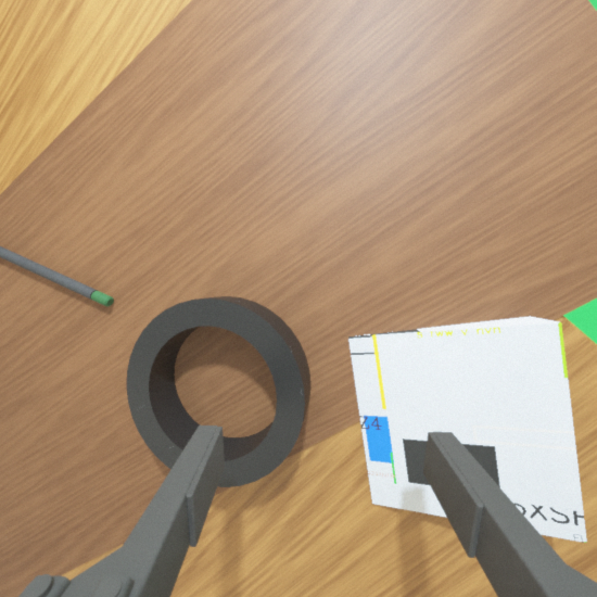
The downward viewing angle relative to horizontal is 79 degrees.
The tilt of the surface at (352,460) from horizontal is 0 degrees.
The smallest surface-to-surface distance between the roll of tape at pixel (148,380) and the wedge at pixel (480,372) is 1.0 inches.
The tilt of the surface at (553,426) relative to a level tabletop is 13 degrees.
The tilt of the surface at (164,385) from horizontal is 90 degrees.
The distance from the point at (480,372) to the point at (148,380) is 6.9 inches.
